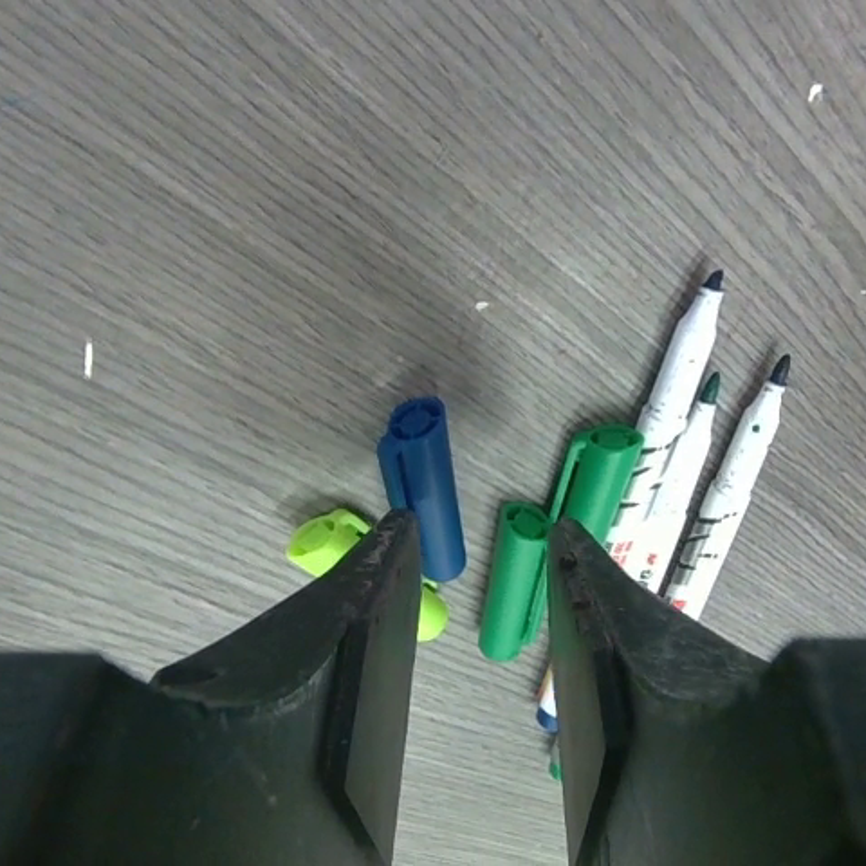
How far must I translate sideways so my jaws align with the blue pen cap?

0.5 inches to the left

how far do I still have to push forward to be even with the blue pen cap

0.4 inches

